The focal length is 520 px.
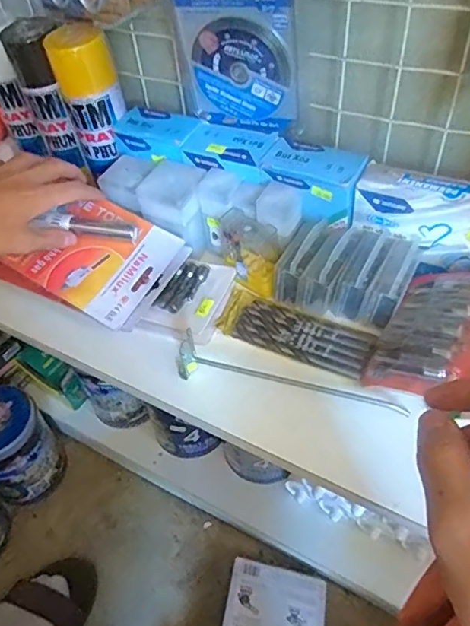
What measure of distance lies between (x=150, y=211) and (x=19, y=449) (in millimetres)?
397

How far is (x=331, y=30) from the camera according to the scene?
48.7cm

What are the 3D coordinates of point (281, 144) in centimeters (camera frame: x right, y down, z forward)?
(4.6, -17.0, 52.2)

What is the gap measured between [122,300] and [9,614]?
46.8 cm

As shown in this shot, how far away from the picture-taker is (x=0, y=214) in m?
0.448

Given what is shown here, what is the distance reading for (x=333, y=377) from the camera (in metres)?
0.477

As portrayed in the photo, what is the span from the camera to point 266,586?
0.668 metres

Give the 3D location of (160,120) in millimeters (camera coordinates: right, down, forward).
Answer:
(-85, -218, 577)

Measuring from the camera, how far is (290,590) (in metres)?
0.666

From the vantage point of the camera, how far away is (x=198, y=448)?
0.749 m

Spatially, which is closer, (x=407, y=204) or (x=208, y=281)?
(x=407, y=204)

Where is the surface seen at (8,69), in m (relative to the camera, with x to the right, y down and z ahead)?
(-0.270, -0.290, 0.601)

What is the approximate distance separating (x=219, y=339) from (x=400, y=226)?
8.04 inches

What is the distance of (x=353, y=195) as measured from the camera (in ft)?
1.618

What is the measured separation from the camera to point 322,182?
0.495 m

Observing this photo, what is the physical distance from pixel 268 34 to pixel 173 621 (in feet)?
2.324

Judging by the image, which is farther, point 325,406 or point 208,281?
point 208,281

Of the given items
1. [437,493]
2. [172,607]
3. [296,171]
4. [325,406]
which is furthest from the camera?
[172,607]

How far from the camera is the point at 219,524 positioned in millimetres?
760

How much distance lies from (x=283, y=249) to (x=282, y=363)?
0.114 metres

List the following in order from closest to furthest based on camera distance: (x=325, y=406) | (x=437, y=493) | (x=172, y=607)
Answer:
(x=437, y=493) < (x=325, y=406) < (x=172, y=607)

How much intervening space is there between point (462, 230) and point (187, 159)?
0.283 m
